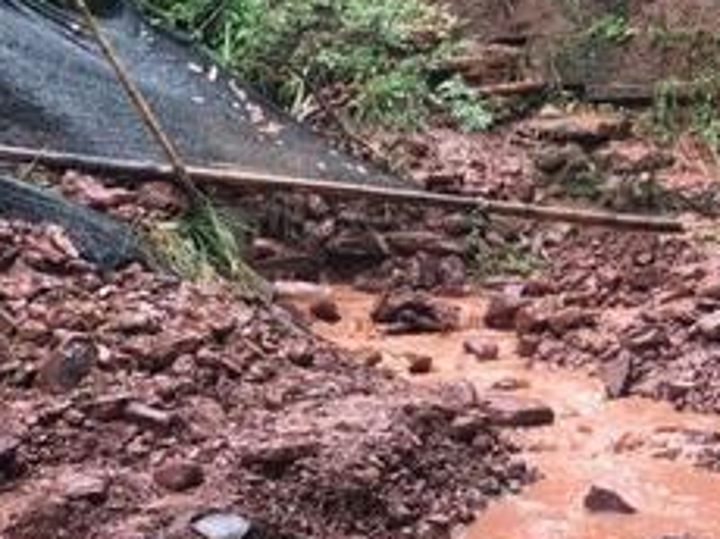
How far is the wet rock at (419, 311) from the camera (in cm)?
643.8
